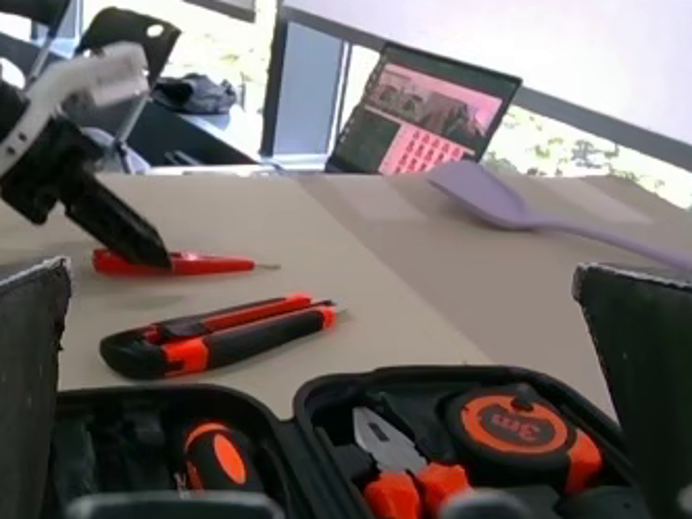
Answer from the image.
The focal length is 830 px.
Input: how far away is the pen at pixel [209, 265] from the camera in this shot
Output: Approximately 513 mm.
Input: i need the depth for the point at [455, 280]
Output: Approximately 572 mm.
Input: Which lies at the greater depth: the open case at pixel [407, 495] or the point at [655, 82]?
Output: The point at [655, 82].
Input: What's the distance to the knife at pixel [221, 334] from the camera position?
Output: Approximately 421 mm.
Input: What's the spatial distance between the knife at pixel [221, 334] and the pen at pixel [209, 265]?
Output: Approximately 101 mm.
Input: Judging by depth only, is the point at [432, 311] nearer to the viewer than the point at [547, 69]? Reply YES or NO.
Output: YES.
